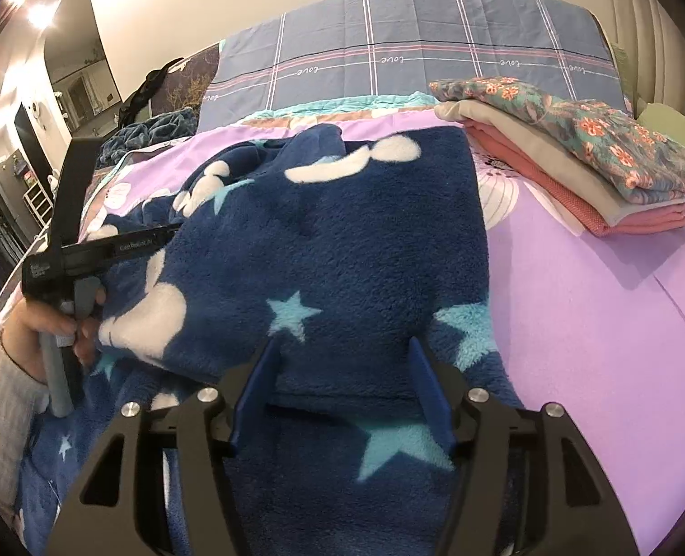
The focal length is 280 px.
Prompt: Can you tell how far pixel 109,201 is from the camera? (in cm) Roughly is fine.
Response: 50 cm

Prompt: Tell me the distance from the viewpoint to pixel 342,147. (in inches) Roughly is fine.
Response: 8 in

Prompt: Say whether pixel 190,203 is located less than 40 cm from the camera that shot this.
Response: yes

